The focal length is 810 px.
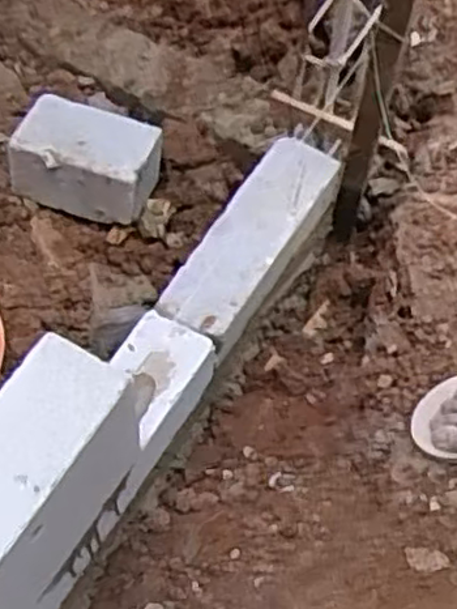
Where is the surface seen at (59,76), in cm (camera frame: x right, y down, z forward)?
(-28.5, -37.4, 144.6)

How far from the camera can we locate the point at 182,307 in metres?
1.047

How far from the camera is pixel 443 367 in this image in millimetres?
1022

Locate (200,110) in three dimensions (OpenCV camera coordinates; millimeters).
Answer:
(-47, -313, 1419)

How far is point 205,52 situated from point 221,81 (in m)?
0.065

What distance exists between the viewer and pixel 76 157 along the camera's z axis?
1229mm

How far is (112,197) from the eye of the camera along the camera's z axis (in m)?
1.247

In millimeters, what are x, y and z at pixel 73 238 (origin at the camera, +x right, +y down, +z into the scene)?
(-241, -97, 1299)

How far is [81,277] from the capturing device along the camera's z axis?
1253mm

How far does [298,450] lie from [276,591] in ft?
0.699

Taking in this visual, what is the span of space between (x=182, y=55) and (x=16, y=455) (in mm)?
934

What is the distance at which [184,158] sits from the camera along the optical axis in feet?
4.515

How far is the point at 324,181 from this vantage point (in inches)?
45.71

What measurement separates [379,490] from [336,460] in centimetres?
9.1

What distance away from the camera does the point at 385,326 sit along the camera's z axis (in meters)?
1.084

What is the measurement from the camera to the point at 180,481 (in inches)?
42.57
